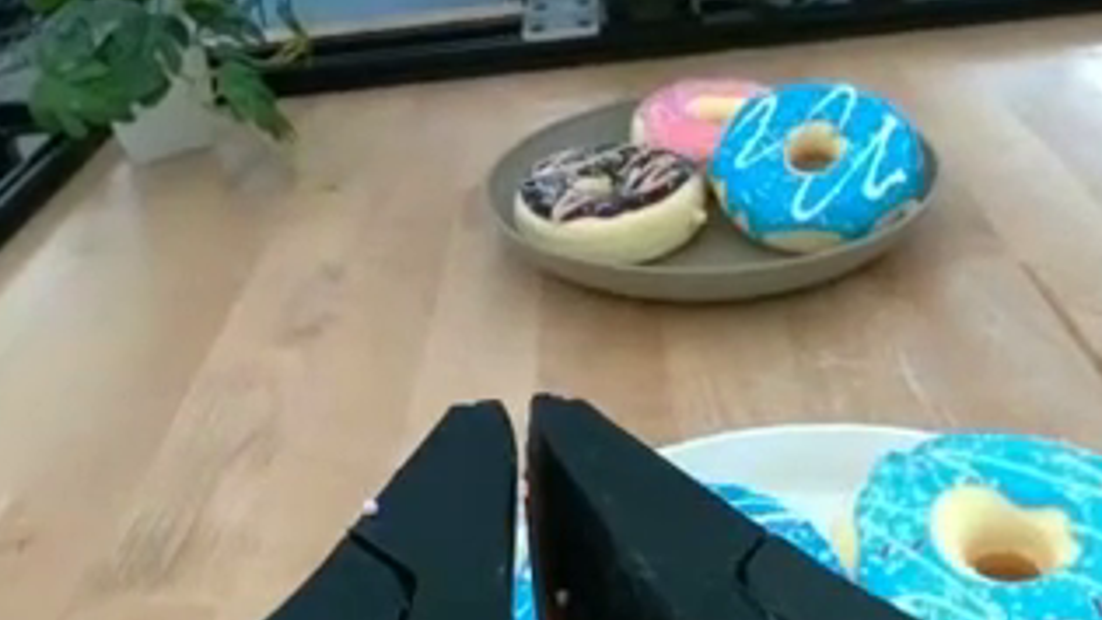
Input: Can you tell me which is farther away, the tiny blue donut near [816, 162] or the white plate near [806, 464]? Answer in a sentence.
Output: Measured from the camera, the farther of the tiny blue donut near [816, 162] and the white plate near [806, 464] is the tiny blue donut.
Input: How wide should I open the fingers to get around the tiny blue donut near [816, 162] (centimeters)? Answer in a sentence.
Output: Measured across, the tiny blue donut near [816, 162] comes to 8.4 centimeters.
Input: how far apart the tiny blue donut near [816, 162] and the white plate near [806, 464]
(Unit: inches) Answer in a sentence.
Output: In the real scene, the tiny blue donut near [816, 162] and the white plate near [806, 464] are separated by 6.8 inches, point to point.
